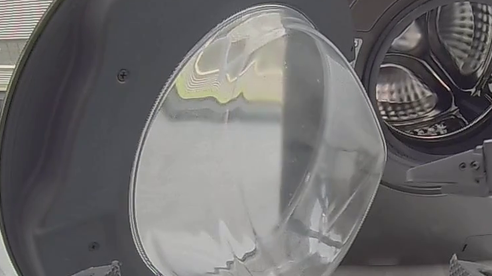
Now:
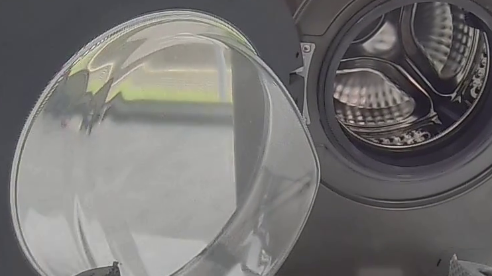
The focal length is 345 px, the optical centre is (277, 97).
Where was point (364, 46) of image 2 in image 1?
[392, 43]
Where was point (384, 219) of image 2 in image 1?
[417, 205]
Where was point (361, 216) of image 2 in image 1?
[396, 203]
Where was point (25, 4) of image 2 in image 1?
out of view
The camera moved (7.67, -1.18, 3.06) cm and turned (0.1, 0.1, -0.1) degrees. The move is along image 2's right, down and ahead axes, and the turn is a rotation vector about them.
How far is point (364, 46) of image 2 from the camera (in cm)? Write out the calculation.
Match in image 1: (392, 43)
Lens distortion: too large to triangulate
Depth by eye ≈ 60.2 cm
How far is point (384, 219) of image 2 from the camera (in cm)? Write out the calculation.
Match in image 1: (417, 205)
Lens distortion: too large to triangulate
Depth by eye ≈ 61.5 cm
